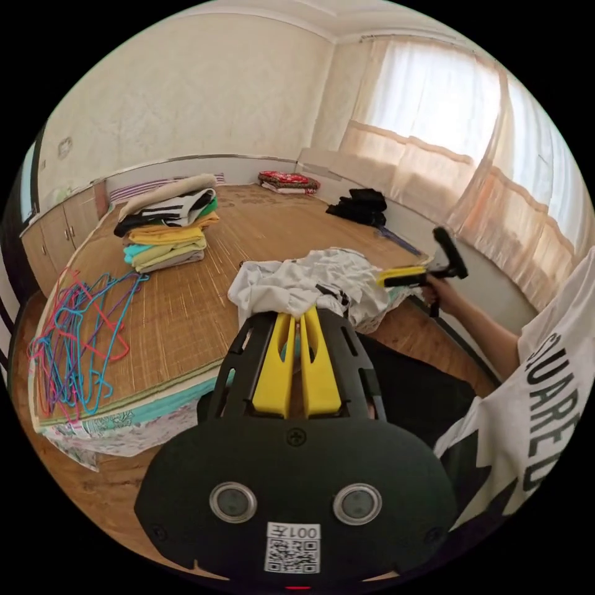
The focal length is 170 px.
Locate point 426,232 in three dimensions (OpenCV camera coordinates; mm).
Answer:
(982, -552, 1096)

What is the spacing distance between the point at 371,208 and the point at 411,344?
3.714ft

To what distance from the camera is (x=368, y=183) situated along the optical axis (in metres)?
1.33

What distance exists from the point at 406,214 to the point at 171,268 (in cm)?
158.7

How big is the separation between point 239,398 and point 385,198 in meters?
1.70

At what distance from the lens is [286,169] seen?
1831 mm

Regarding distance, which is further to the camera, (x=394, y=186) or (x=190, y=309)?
(x=394, y=186)

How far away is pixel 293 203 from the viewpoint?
1.32 m

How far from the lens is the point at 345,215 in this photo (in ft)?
4.19

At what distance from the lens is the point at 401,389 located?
0.853ft

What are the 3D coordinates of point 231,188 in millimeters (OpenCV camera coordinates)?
(-718, -1176, 1479)

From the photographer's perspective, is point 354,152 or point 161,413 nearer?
point 161,413

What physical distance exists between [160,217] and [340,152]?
1931 millimetres

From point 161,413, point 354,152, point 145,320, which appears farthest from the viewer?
point 354,152

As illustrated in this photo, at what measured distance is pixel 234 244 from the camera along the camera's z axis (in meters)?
0.65

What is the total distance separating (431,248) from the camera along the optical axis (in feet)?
3.61

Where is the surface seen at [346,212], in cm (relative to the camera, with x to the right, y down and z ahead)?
(35.6, -72.1, 126.4)

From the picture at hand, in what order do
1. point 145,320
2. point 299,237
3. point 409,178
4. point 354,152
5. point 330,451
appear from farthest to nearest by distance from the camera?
point 354,152
point 409,178
point 299,237
point 145,320
point 330,451

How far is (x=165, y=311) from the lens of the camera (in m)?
0.35

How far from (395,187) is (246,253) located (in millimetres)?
1394

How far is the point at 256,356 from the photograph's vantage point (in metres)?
0.08

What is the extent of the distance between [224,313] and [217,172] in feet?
6.24

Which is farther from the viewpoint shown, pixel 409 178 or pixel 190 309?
pixel 409 178
